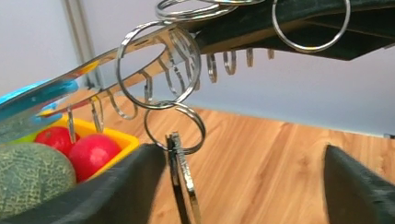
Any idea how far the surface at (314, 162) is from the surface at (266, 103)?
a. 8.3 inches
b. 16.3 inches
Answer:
a
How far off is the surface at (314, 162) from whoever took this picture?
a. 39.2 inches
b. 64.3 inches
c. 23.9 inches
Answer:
c
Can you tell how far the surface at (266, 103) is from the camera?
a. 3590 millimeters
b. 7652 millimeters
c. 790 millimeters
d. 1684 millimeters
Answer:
c
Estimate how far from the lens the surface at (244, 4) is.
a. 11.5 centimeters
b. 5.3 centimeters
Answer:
a
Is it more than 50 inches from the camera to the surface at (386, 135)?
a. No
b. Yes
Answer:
a
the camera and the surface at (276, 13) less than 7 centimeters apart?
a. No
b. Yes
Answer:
a
